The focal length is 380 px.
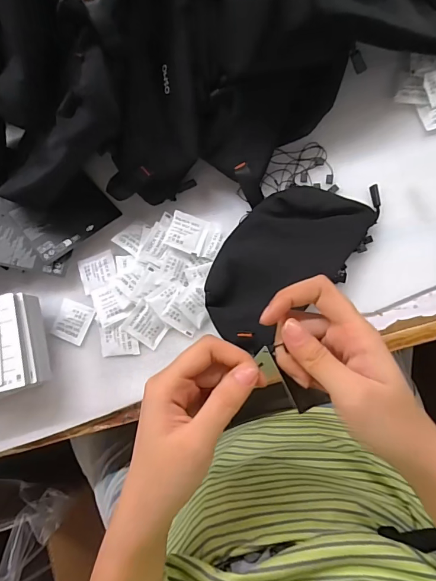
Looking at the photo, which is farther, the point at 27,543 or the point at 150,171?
the point at 27,543

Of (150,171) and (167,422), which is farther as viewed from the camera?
(150,171)

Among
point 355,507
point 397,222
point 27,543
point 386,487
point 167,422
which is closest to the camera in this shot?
point 167,422

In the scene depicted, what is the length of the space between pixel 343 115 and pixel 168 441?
0.384 metres

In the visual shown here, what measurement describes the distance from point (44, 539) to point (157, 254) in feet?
1.517

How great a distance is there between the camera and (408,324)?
0.377 meters

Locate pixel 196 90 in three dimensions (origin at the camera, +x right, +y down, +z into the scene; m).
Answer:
(-0.021, -0.200, 0.376)

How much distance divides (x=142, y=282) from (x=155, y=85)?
0.198 m

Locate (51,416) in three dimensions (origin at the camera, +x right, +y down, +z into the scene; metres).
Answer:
(-0.184, 0.138, 0.417)

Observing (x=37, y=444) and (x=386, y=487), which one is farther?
(x=37, y=444)

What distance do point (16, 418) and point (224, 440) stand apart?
23.1cm

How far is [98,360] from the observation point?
15.97 inches

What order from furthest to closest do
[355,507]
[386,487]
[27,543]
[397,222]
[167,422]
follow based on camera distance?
[27,543] → [397,222] → [386,487] → [355,507] → [167,422]

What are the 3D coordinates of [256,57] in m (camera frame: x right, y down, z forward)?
(0.034, -0.205, 0.331)

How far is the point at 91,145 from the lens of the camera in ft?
1.112

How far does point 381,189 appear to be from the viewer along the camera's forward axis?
395mm

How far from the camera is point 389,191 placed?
1.294 ft

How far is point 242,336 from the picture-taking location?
0.329 meters

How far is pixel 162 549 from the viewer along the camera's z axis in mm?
268

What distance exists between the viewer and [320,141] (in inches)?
16.41

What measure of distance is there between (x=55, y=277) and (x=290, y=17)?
34.1 centimetres

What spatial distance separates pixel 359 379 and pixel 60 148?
0.994 feet

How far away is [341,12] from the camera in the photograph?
13.15 inches
